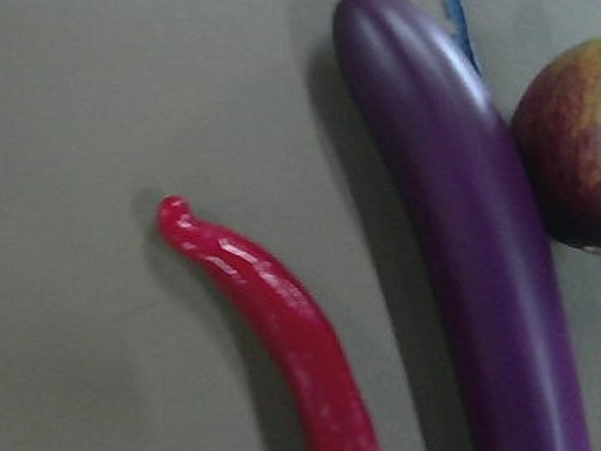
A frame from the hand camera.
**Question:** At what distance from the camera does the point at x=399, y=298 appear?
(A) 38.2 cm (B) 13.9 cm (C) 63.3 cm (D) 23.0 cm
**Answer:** (D)

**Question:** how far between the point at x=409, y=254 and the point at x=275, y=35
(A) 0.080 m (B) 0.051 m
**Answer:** (A)

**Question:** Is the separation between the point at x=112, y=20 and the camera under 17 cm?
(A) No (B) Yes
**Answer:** (A)

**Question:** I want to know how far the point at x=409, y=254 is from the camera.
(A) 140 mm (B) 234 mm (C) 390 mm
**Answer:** (B)

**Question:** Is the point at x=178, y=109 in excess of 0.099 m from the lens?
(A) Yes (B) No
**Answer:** (A)

